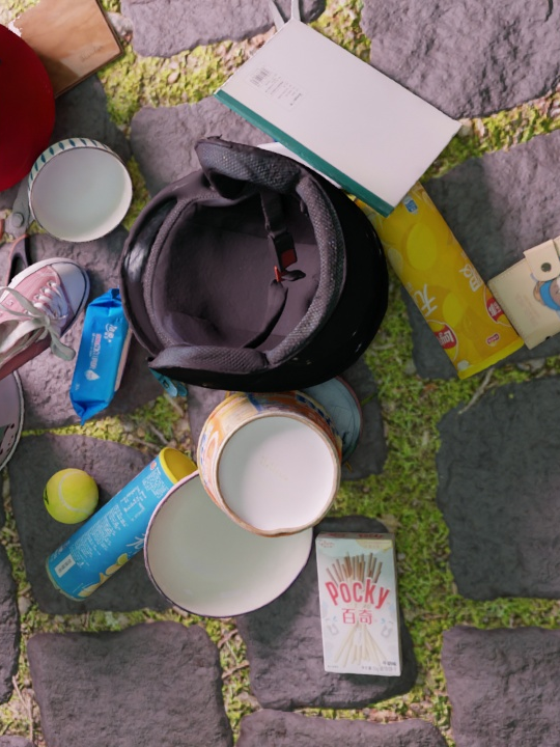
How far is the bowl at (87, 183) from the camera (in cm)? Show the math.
Edges: (80, 137), (80, 242)
Physical size: about 11.7 cm
Apparent size = 242 - 137 = 105 px
Focal length: about 950 px
Distance from the camera = focal length * physical size / apparent size = 950 * 11.7 / 105 = 105.9 cm
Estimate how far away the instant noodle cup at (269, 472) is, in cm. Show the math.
Edges: (196, 462), (341, 462)
Physical size: about 14.3 cm
Apparent size = 341 - 196 = 145 px
Distance from the camera = focal length * physical size / apparent size = 950 * 14.3 / 145 = 93.7 cm
